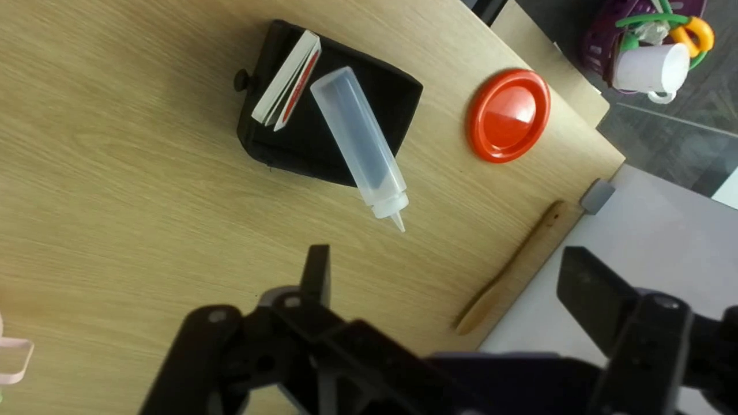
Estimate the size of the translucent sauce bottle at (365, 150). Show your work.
Actual size ≈ 19.4 cm
Opposite edges: (328, 73), (405, 231)
Size in the image = √((405 - 328)² + (231 - 73)²) = 176 px
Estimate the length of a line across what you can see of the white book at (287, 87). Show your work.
Actual size ≈ 9.1 cm
Opposite edges: (264, 125), (319, 38)
Size in the image = √((319 - 264)² + (125 - 38)²) = 103 px
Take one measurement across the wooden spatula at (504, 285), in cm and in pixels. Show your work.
Actual size ≈ 30.8 cm
Opposite edges: (463, 336), (574, 203)
Size in the image = √((574 - 463)² + (336 - 203)²) = 173 px
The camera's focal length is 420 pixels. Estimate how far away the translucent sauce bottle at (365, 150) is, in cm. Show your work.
Depth = focal length · actual size / size in the image = 420 · 19.4 / 176 = 46.3 cm
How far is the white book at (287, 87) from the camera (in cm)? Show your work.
Depth = focal length · actual size / size in the image = 420 · 9.1 / 103 = 37.1 cm
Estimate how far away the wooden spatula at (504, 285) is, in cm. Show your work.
Depth = focal length · actual size / size in the image = 420 · 30.8 / 173 = 74.8 cm
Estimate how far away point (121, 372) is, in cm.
56.4
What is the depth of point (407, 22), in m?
0.494
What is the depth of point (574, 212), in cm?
75.2
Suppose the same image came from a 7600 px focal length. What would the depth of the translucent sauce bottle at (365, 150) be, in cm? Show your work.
Depth = focal length · actual size / size in the image = 7600 · 19.4 / 176 = 837.7 cm
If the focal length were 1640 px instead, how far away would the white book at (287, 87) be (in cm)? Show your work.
Depth = focal length · actual size / size in the image = 1640 · 9.1 / 103 = 144.9 cm
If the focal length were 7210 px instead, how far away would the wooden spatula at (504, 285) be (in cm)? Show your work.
Depth = focal length · actual size / size in the image = 7210 · 30.8 / 173 = 1283.6 cm
